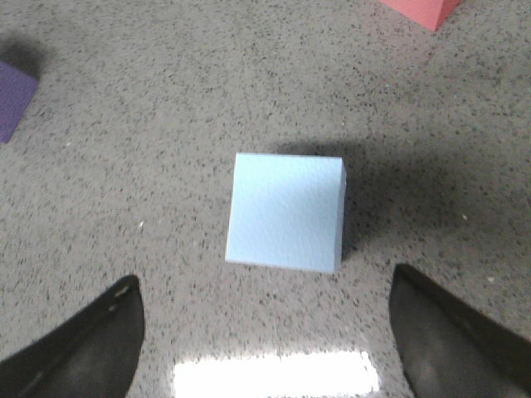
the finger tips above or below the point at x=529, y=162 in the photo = below
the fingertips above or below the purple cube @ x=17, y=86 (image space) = below
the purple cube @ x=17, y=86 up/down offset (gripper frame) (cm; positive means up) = +3.2
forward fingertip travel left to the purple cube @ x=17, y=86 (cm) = 24.3
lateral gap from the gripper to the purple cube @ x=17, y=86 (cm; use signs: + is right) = -20.4
